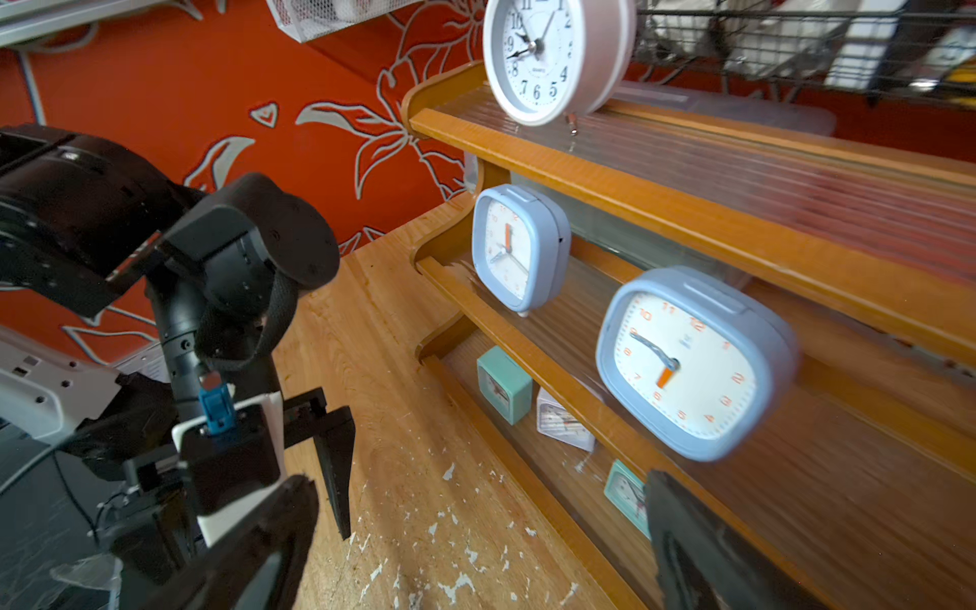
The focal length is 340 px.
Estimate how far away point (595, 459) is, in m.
0.366
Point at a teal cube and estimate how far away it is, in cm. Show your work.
Location: (505, 391)
Edge pixels: (480, 357), (529, 411)
Apparent size = √((529 - 480)² + (411 - 357)²) = 73 px
Real size ≈ 8.0 cm
Depth = focal length · real size / apparent size = 340 · 8.0 / 73 = 37.3 cm
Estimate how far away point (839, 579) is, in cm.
27.8
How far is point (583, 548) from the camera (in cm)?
30.1
